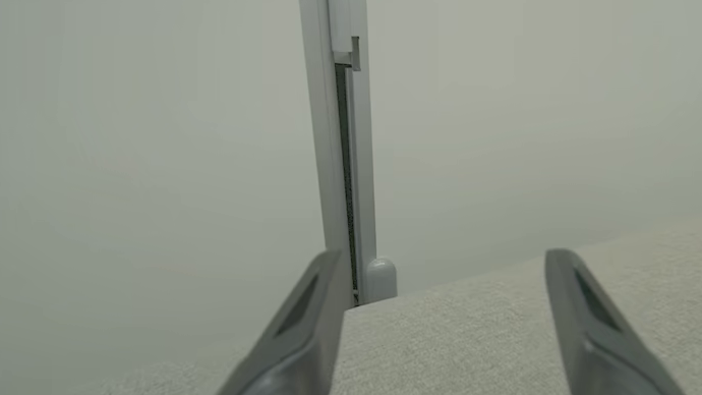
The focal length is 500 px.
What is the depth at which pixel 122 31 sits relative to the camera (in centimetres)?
50.6

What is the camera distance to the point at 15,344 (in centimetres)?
57.0

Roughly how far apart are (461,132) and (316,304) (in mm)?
561

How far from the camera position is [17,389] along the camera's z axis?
58.4cm

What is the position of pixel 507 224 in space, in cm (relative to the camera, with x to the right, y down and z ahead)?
(22.5, 3.7, 68.9)

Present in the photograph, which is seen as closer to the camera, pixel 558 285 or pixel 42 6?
pixel 558 285

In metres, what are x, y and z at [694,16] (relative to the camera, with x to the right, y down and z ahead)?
(0.505, -0.274, 0.660)

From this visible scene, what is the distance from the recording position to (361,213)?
624 mm

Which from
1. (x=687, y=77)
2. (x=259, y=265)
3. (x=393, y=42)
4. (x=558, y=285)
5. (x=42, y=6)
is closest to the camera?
(x=558, y=285)

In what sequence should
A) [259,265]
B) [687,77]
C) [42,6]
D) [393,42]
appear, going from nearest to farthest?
[42,6], [393,42], [259,265], [687,77]

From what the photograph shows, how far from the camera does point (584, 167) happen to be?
2.277ft

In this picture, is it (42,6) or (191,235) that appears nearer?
(42,6)

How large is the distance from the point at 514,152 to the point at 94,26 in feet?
1.561

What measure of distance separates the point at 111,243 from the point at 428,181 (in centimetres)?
35.3

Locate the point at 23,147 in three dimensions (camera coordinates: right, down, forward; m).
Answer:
(-0.289, -0.044, 0.515)

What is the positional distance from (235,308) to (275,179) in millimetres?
167

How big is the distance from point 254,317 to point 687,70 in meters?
0.721

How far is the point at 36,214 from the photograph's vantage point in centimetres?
53.6

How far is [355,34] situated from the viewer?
21.57 inches

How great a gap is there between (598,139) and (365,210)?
36.4 cm

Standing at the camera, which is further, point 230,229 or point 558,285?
point 230,229

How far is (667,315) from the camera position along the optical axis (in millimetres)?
259

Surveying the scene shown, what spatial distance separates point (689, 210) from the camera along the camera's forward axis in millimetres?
792
